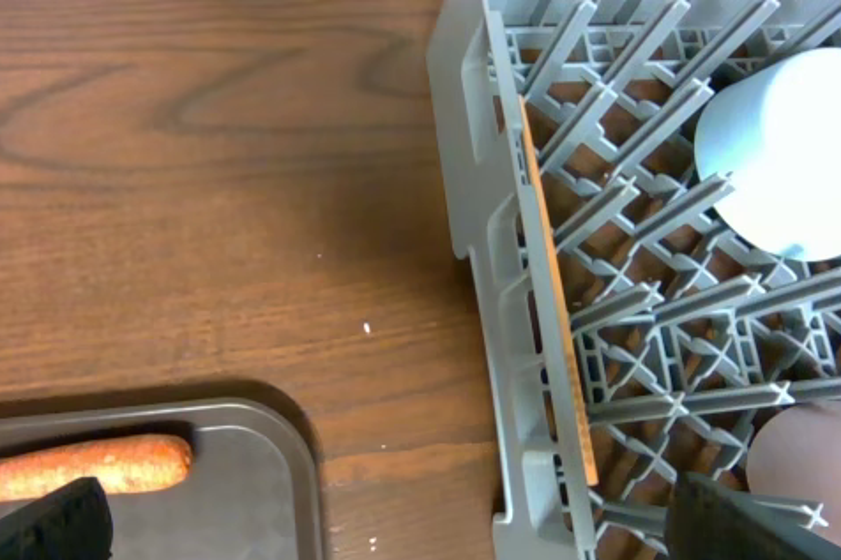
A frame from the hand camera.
How far off is the white cup at (817, 131) from the fingertips in each gripper direction? [millimetres] Return JSON. Count right and up and forward as positive. -> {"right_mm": 222, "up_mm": 36, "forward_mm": 230}
Along the gripper's pointing direction, would the grey rack at (730, 332) lie beyond a 530 mm advance? Return JSON. -> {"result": false}
Determine whether the grey rack at (730, 332) is positioned to the right of the gripper in the frame. Return JSON. -> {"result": true}
